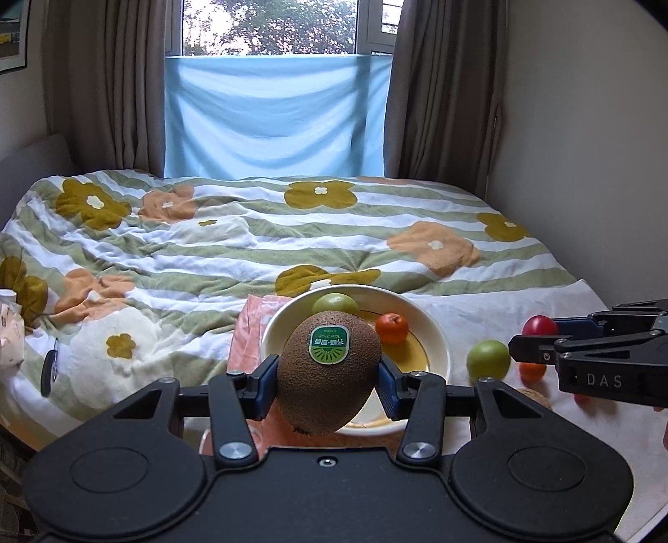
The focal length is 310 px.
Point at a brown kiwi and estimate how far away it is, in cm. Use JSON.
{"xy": [318, 397], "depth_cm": 12.2}
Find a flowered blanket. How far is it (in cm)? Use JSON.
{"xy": [137, 270], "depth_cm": 77.1}
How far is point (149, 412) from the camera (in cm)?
8.4
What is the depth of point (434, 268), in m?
0.806
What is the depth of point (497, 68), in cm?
104.5
